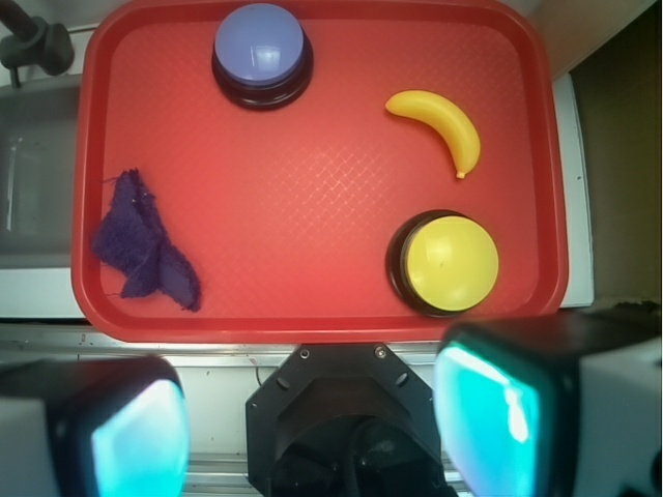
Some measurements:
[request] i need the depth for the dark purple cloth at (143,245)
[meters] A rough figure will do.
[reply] about 0.26m
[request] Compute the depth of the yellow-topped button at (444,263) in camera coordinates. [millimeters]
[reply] about 247mm
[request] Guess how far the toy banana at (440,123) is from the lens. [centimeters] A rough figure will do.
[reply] about 27cm
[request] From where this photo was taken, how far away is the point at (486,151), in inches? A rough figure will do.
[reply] about 11in
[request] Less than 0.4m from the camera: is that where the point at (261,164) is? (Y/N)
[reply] Y
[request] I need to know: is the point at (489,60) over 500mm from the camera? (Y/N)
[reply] N
